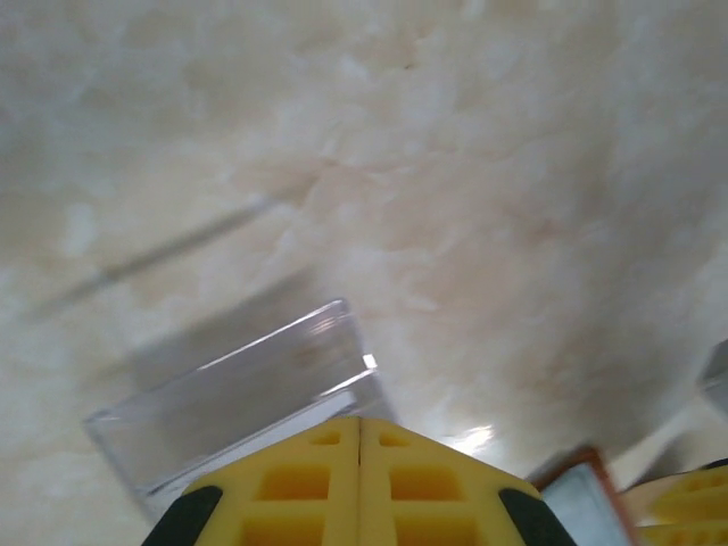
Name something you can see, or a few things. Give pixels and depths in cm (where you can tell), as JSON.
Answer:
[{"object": "clear rack", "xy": [239, 393]}, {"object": "card holder", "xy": [580, 489], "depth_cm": 26.1}]

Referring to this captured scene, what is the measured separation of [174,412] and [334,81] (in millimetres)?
186

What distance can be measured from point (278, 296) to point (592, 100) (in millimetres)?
215

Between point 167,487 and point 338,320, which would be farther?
point 338,320

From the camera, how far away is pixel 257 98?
0.736 ft

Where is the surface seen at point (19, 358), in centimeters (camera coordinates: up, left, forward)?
(-3.8, 15.7, 20.6)

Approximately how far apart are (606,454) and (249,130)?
0.913 feet

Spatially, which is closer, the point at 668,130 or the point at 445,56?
the point at 445,56

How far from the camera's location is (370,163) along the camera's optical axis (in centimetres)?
23.7

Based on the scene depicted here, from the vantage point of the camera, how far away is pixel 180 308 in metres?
0.219

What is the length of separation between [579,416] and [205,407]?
0.701 ft

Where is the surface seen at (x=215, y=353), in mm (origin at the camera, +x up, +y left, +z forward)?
(-38, 70, 223)

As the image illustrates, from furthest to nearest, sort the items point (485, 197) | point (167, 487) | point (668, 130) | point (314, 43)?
point (668, 130), point (485, 197), point (314, 43), point (167, 487)

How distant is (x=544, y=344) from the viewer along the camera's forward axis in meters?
0.259

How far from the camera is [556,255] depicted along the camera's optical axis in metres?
0.260

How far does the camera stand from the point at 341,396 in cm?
18.2

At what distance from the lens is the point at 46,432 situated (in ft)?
0.685

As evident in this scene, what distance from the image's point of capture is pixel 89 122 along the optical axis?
20.9cm
